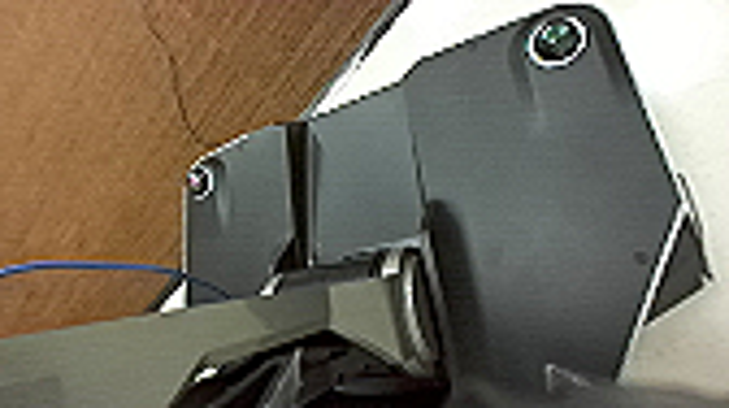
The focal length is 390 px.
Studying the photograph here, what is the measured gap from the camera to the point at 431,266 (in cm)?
38.4

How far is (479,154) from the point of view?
1.401 feet

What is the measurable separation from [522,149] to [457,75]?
0.378 ft

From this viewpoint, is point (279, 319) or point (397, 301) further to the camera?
point (397, 301)

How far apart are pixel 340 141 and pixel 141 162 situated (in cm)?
81.2

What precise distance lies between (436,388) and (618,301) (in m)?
0.183

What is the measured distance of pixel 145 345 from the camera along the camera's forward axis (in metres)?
0.181

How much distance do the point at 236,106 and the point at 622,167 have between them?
0.900 meters

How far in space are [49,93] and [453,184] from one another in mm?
1271

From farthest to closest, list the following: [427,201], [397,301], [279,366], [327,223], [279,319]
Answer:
[327,223] → [427,201] → [397,301] → [279,319] → [279,366]

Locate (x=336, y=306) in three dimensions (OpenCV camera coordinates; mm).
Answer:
(-20, 76, 291)

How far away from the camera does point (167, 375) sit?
0.598ft

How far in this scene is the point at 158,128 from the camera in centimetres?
111.6

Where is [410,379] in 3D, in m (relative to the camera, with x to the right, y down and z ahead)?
(0.043, 0.163, 0.362)

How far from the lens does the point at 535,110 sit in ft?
1.343

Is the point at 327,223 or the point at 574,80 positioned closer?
the point at 574,80

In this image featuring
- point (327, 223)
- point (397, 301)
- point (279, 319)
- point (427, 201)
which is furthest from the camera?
point (327, 223)

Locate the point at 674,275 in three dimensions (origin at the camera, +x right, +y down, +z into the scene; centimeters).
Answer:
(27.4, 6.3, 34.5)

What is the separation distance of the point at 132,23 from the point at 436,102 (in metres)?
1.085

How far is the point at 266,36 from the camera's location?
39.57 inches

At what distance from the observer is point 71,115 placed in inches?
45.10

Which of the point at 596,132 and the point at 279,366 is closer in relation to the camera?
the point at 279,366

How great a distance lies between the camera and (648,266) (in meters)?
0.338
